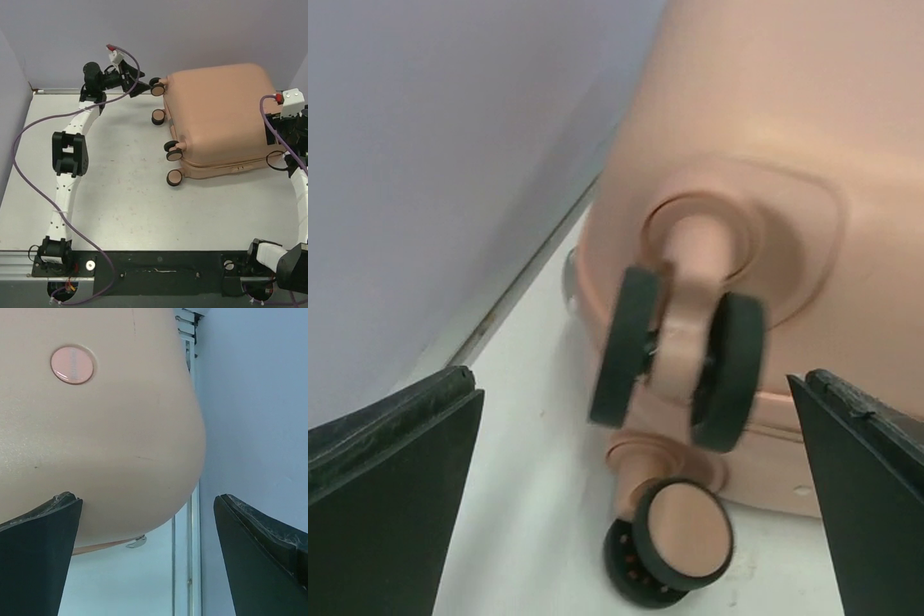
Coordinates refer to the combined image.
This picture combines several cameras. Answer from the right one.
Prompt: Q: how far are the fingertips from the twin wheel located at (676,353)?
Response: 3.1 cm

